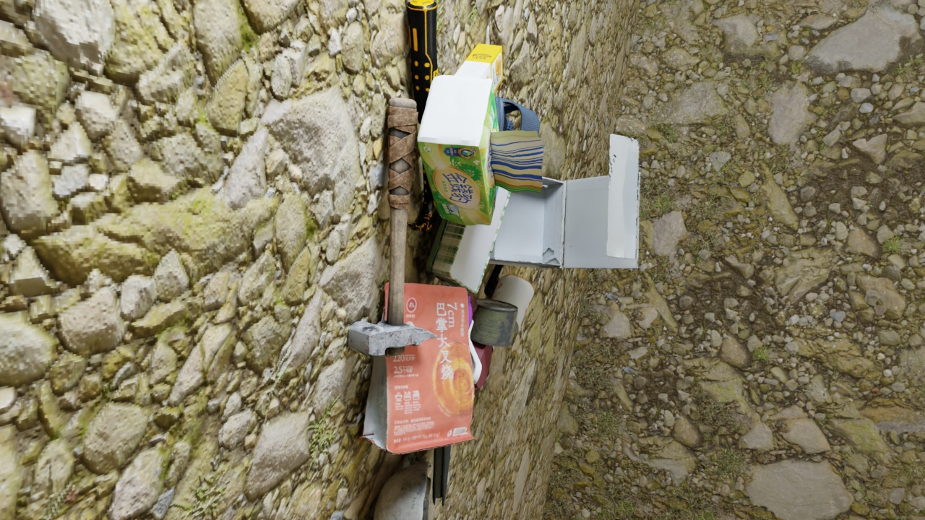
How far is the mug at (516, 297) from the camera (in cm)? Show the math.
Endpoints: (533, 289), (517, 330)
Actual size ≈ 9.5 cm
Size in pixels = sqrt((533 - 517)^2 + (330 - 289)^2) = 44 px
Focal length ≈ 660 px
Distance = focal length * actual size / size in pixels = 660 * 9.5 / 44 = 142.5 cm
